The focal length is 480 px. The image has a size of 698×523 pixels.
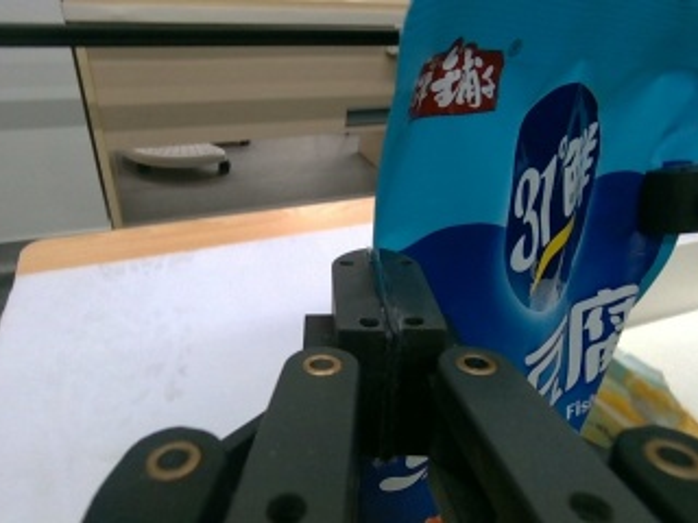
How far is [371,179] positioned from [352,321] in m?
2.05

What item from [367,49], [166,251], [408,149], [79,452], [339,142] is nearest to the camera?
[408,149]

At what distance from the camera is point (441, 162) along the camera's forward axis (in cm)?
11.4

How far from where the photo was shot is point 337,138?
2484 mm

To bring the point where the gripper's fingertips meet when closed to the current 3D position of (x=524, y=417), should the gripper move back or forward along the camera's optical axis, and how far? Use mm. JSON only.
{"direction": "back", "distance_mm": 52}

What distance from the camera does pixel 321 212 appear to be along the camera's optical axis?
23.69 inches

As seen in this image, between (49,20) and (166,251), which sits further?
(49,20)

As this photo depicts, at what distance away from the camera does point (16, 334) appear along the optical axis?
35.8 centimetres

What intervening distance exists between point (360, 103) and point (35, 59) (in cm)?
94.9

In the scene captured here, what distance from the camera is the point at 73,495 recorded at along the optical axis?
0.26 m

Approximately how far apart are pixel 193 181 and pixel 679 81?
1922 millimetres

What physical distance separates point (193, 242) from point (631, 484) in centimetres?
49.8

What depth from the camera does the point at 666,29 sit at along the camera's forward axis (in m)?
0.15

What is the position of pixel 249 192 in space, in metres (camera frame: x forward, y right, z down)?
(1.880, -0.399, -0.275)

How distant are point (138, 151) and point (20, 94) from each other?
0.72 m

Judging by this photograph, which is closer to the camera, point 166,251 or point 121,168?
point 166,251

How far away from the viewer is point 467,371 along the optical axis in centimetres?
7.1

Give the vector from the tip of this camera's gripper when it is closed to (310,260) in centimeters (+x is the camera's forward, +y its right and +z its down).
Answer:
(37.0, -4.3, -0.9)

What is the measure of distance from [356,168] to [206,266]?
179.4 cm

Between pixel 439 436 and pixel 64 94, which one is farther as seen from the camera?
pixel 64 94

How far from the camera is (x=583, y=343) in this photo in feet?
0.64

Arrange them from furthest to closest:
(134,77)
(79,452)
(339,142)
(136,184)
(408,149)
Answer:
(339,142), (136,184), (134,77), (79,452), (408,149)

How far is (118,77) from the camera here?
49.67 inches

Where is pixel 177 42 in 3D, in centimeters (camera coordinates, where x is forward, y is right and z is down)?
(99.0, -36.7, -46.9)

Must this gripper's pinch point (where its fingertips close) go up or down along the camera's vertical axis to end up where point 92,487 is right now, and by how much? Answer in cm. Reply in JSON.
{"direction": "down", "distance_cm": 12.5}

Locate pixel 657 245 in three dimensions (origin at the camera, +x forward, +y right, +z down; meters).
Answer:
(0.188, 0.118, -0.006)

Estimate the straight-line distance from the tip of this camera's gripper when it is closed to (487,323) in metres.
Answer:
0.06
